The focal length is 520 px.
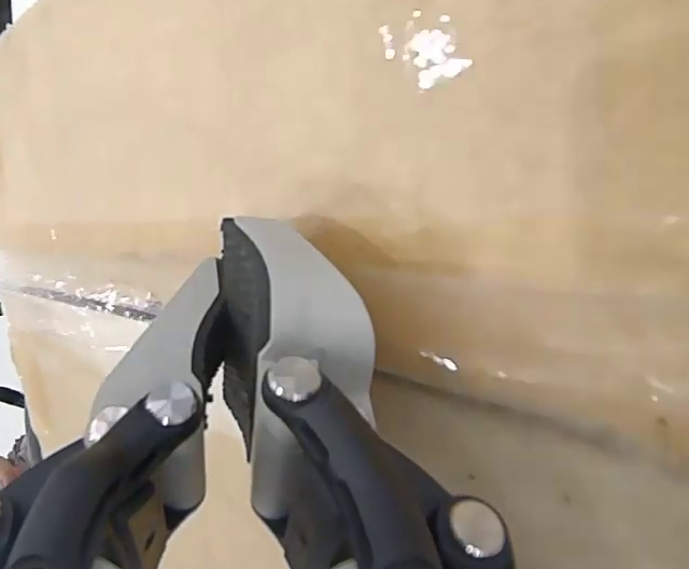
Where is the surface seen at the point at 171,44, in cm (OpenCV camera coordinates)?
(-4.8, -6.6, 13.2)

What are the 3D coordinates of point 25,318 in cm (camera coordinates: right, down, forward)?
(-16.7, 1.9, 24.3)

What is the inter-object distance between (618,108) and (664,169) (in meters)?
0.011

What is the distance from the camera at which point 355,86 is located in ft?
0.334

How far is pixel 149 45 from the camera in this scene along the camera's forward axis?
0.138 meters

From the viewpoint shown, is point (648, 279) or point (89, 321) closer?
point (648, 279)

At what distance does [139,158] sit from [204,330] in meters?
0.079

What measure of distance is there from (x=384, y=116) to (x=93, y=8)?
0.394 feet

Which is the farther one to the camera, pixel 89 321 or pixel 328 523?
pixel 89 321

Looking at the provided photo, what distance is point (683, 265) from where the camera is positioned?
7.7cm

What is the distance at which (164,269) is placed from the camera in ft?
0.520

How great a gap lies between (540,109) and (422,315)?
4.3 cm

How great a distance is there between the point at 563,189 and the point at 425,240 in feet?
0.084

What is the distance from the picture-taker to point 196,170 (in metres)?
0.138

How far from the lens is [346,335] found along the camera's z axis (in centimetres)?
9.8

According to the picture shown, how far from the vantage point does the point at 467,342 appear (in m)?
0.101

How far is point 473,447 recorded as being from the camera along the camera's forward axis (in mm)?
105

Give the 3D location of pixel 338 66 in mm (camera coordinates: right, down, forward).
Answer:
(-2, -44, 103)

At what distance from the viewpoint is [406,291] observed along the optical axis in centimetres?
10.6

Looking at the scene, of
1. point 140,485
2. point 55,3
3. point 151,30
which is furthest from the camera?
point 55,3

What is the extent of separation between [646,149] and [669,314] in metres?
0.023

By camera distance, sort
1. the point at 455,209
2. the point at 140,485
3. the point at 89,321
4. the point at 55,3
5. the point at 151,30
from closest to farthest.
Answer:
1. the point at 140,485
2. the point at 455,209
3. the point at 151,30
4. the point at 55,3
5. the point at 89,321
